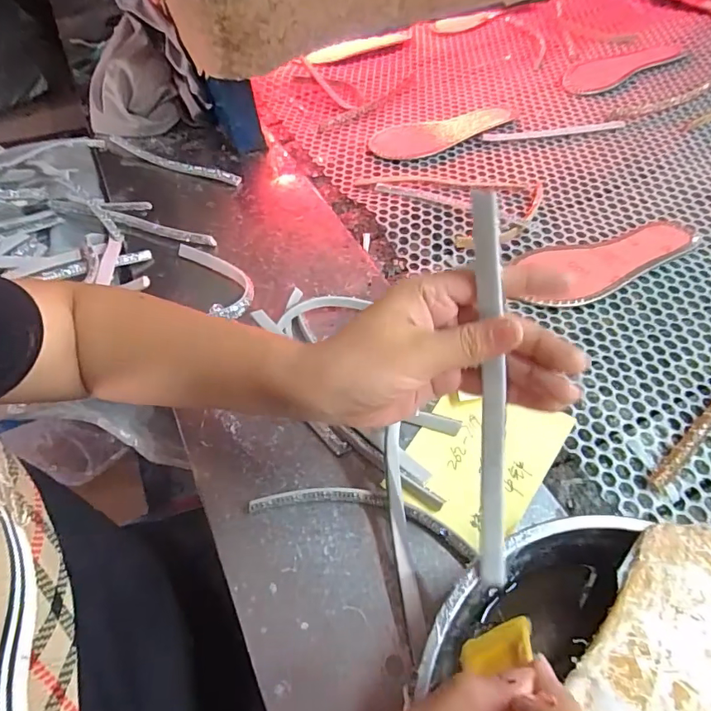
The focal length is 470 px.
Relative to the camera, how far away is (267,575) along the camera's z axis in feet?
1.060

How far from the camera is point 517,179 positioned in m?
0.614

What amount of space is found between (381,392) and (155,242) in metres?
0.438

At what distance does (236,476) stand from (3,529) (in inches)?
6.90

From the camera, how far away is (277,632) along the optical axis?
0.992 ft

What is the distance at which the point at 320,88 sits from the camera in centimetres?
78.2

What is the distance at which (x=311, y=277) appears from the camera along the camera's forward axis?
1.622ft

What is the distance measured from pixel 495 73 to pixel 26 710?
970 millimetres

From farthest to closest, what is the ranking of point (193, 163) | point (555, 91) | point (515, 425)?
point (555, 91), point (193, 163), point (515, 425)

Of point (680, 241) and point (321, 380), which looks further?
point (680, 241)

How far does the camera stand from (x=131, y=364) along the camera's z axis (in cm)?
31.1

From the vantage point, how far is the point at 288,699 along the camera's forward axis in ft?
0.923

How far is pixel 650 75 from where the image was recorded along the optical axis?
0.722 metres

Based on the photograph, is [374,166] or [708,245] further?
[374,166]

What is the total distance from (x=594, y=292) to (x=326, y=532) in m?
0.356

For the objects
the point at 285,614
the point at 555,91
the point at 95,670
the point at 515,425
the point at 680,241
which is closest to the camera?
the point at 95,670

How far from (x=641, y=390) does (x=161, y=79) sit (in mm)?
715

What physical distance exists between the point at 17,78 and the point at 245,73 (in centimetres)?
83.5

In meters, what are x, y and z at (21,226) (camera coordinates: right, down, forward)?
(-0.369, -0.142, 0.523)

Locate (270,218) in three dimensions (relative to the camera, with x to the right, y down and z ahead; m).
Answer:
(-0.100, -0.161, 0.557)

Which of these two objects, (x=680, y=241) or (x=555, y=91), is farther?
(x=555, y=91)

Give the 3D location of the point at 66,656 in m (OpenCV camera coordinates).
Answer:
(-0.128, 0.133, 0.210)

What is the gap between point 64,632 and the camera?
0.698 ft
